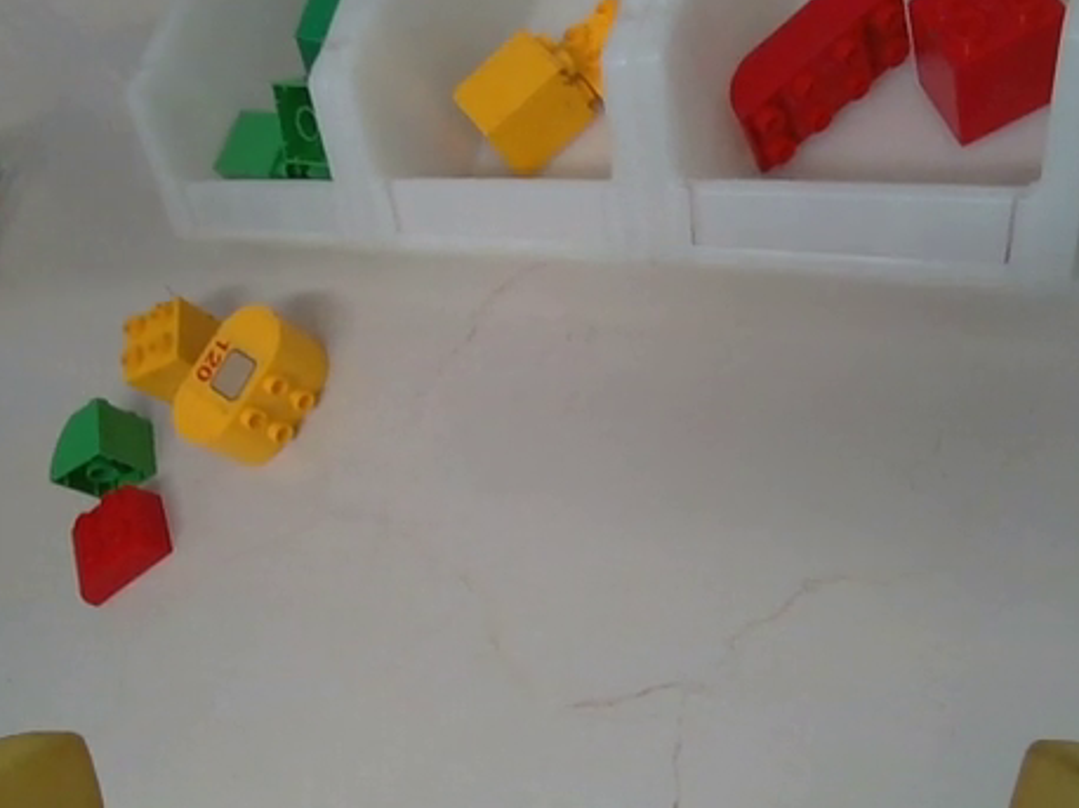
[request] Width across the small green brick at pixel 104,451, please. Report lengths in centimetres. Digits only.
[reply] 4.2
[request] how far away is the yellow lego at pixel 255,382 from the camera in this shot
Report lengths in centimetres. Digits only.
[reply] 36.4
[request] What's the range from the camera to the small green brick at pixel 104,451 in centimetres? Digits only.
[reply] 39.6
